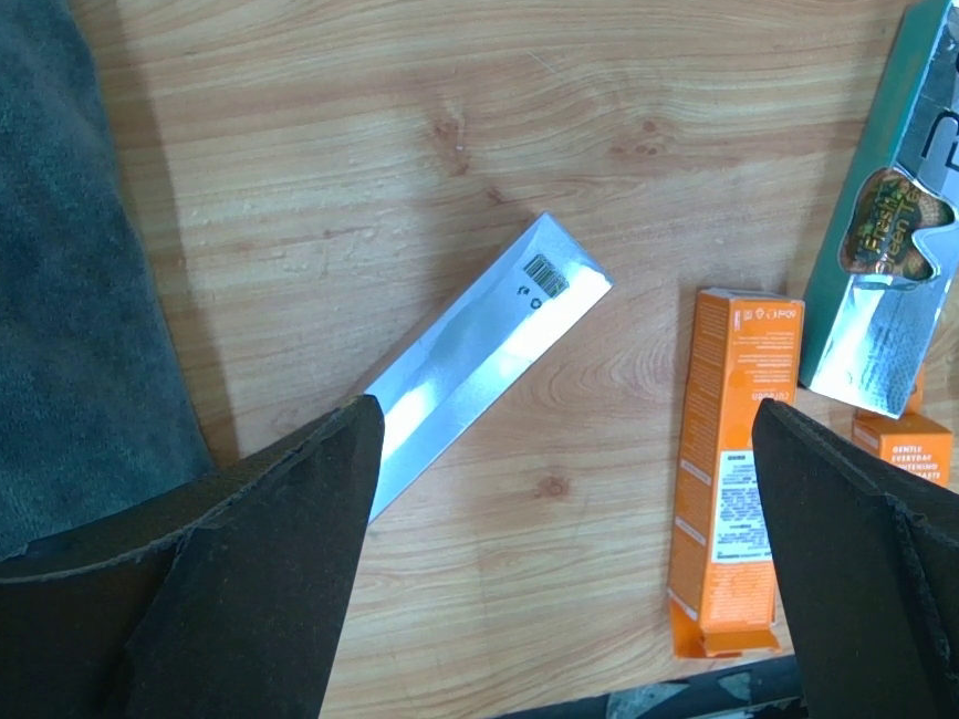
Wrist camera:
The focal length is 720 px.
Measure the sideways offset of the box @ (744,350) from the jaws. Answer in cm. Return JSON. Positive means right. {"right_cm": 7.6}
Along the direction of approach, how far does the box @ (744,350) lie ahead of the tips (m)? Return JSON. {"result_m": 0.115}
